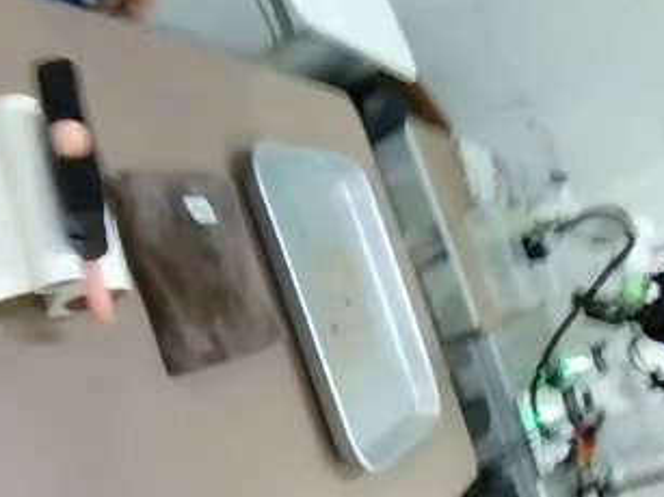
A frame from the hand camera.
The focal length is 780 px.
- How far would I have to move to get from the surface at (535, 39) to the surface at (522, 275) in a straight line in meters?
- It comes to 1.94m.
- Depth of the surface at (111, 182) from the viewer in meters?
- I'd say 0.58m.
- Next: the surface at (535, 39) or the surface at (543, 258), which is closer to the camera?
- The surface at (543, 258), I think.
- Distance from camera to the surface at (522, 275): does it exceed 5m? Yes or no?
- no
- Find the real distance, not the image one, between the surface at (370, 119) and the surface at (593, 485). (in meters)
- I'd say 2.02m.
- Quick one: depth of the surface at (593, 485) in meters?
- About 2.36m from the camera.
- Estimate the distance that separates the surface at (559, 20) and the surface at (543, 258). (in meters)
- About 1.94m apart.
